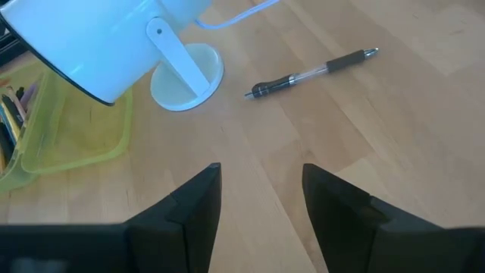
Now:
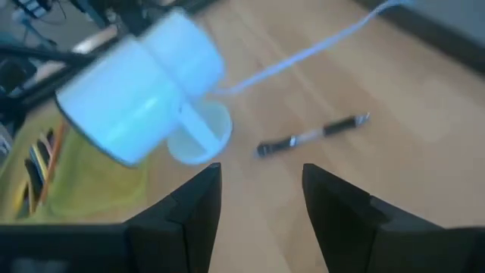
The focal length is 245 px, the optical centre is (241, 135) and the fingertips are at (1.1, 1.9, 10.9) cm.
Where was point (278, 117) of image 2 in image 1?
[275, 56]
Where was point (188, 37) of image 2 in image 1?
out of view
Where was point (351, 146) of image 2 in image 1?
[358, 83]
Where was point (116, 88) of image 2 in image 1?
[77, 2]
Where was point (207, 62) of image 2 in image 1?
out of view
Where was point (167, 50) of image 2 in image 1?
out of view
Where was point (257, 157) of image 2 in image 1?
[251, 100]
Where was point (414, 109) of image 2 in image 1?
[431, 40]
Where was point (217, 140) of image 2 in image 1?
[206, 82]
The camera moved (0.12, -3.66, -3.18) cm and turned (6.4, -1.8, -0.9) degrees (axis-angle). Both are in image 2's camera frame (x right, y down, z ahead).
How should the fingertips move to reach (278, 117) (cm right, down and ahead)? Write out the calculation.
In image 1: (275, 56)
Lens distortion: small
Corrected for the turn = (275, 56) rotated by (-6.4, 1.8, 0.9) degrees = (283, 86)
Shift in y = 86 - 117 = -31 px
Pixels from centre = 86 - 135 = -49 px
Depth = (focal length * move down - pixels from centre * move ahead) / shift = (245 * (-3.66) - (-49) * (-3.18)) / (-31) = (-896.7 - 155.82) / (-31) = -1052.52 / (-31) = 34.0 cm
Right of the camera = (x - centre x) * depth / focal length = (278 - 241) * 34.0 / 245 = 5.1 cm
Down from the camera = (y - centre y) * depth / focal length = (117 - 135) * 34.0 / 245 = -2.5 cm
From the fingertips = (right, down, depth) - fingertips = (5.1, -2.5, 34.0) - (1.1, 1.9, 10.9) = (4.0, -4.4, 23.1) cm
Between the fingers? no
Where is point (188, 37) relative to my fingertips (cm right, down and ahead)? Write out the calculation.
In image 1: out of view, so can't triangulate
Estimated depth: about 24.2 cm
Right of the camera = (x - centre x) * depth / focal length = (188 - 241) * 24.2 / 245 = -5.2 cm
Down from the camera = (y - centre y) * depth / focal length = (37 - 135) * 24.2 / 245 = -9.7 cm
From the fingertips = (right, down, depth) - fingertips = (-5.2, -9.7, 24.2) - (1.1, 1.9, 10.9) = (-6.3, -11.6, 13.3) cm
Between the fingers? no
